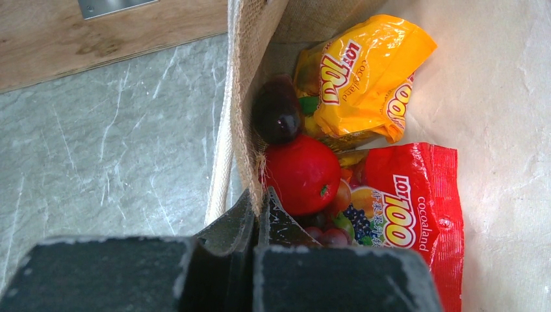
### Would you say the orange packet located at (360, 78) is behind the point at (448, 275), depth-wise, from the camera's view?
yes

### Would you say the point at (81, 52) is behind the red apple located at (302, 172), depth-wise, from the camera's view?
yes

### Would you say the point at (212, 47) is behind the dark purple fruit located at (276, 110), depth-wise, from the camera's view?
yes

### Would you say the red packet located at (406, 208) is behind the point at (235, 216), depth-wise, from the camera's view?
yes

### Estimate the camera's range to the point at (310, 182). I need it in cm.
24.6 cm or so.

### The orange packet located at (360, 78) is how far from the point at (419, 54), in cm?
Roughly 5.5 cm in a straight line.

